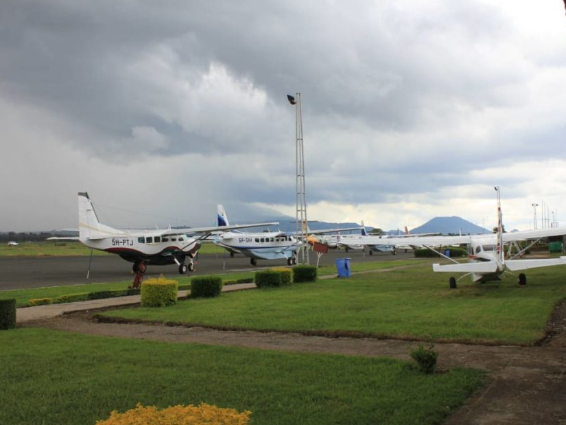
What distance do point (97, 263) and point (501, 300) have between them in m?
39.4

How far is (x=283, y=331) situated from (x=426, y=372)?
14.5 feet

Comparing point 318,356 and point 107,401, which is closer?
point 107,401

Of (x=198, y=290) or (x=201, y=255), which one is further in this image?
(x=201, y=255)

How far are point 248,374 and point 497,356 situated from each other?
407 centimetres

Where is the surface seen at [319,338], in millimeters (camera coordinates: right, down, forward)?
(720, 2488, 10422)

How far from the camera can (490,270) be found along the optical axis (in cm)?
1831

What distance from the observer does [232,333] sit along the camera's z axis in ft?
36.6

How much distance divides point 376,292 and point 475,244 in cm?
592

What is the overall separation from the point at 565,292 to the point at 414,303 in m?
6.04

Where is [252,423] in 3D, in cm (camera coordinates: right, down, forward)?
(-31, 209, 518)

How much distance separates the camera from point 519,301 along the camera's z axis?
15185mm

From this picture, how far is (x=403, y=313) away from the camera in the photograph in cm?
1310

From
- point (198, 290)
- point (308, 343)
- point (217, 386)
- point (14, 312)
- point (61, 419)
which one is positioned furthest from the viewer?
point (198, 290)

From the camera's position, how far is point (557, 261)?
19.1 m

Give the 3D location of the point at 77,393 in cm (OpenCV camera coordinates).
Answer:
(-251, 220, 640)

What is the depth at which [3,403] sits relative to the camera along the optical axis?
6012 mm

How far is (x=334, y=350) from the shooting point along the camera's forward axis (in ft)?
30.0

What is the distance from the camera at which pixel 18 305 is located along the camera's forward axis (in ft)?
53.7

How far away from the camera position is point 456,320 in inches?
462

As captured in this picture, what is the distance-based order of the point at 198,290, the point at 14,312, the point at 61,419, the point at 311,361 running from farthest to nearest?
the point at 198,290
the point at 14,312
the point at 311,361
the point at 61,419

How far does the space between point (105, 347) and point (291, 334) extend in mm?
3705

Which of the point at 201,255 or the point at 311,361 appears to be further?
the point at 201,255
